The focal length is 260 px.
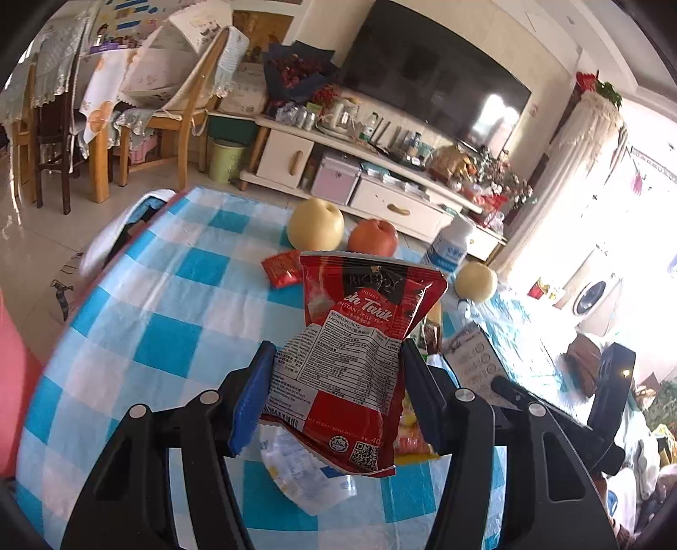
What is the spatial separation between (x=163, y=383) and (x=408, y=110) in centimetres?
169.5

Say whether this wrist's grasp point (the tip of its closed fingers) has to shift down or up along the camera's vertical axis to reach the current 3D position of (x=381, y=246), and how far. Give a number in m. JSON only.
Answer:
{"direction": "up", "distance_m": 0.084}

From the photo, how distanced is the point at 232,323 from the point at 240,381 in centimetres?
17.2

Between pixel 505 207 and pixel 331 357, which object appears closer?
pixel 331 357

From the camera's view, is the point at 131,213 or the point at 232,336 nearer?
the point at 232,336

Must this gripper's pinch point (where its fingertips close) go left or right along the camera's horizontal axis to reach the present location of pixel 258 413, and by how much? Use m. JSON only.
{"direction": "left", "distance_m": 0.029}

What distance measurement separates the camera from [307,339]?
0.109 meters

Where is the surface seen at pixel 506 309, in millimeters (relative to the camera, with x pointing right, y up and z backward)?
(377, -66, -503)

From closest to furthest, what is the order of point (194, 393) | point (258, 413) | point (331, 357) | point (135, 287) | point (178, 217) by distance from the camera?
1. point (258, 413)
2. point (331, 357)
3. point (194, 393)
4. point (135, 287)
5. point (178, 217)

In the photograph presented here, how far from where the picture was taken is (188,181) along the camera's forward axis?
4.091ft

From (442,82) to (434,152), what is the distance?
1.622 feet

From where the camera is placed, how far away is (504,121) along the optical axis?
1286 millimetres

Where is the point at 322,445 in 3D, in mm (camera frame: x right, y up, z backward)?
(-7, -62, -83)

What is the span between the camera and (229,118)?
113.4 cm

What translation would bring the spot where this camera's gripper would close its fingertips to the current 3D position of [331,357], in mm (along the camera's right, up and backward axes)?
(-3, 3, 27)

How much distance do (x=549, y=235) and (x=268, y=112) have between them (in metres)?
2.006

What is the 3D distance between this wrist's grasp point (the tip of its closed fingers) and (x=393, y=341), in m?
0.032

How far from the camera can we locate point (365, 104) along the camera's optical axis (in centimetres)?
130.6

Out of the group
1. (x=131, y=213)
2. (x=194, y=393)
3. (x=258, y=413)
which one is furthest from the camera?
(x=131, y=213)

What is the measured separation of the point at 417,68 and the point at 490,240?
4.083ft

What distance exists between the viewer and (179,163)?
3.368ft

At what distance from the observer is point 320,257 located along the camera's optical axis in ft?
0.446

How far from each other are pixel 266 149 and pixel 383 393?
1.402 m

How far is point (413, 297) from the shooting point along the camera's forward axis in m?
0.121

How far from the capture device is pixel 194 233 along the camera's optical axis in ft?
1.015

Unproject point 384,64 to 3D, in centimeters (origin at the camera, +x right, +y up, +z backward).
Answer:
(25.8, 125.3, -111.2)

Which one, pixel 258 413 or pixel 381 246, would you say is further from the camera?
pixel 381 246
